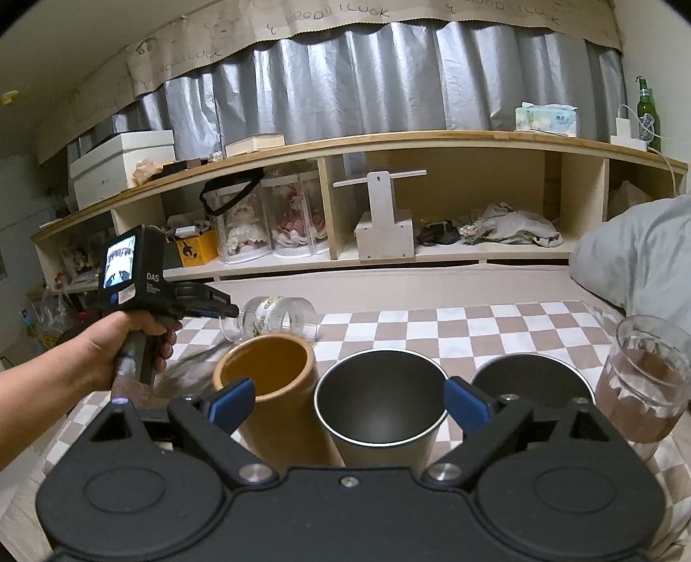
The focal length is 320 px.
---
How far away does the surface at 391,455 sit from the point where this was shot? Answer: 15 cm
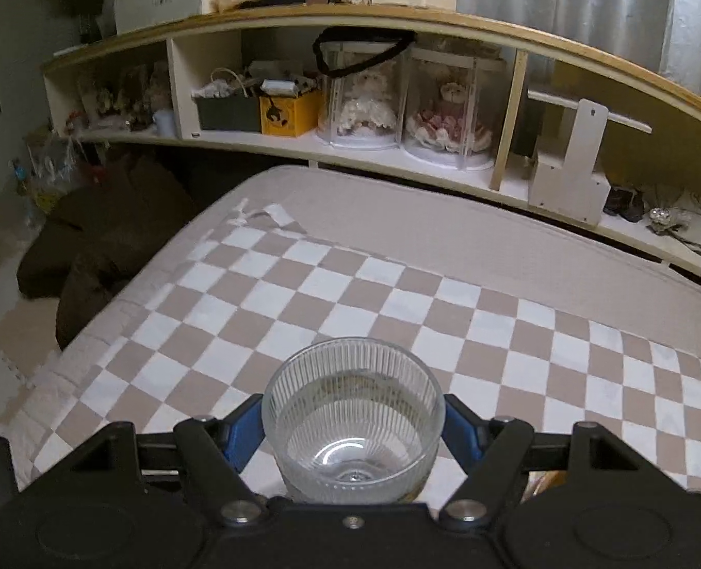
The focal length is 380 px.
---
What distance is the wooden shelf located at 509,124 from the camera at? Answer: 53 cm
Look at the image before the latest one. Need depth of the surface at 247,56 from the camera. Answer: 86 cm
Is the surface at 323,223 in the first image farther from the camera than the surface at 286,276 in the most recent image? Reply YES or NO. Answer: YES
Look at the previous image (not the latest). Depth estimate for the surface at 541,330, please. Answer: 36 cm
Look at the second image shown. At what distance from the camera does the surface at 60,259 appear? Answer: 69 cm
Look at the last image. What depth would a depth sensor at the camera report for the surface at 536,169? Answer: 56 cm
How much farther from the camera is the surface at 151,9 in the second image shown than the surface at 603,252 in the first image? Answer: 10 cm
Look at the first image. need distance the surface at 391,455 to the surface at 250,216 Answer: 81 cm
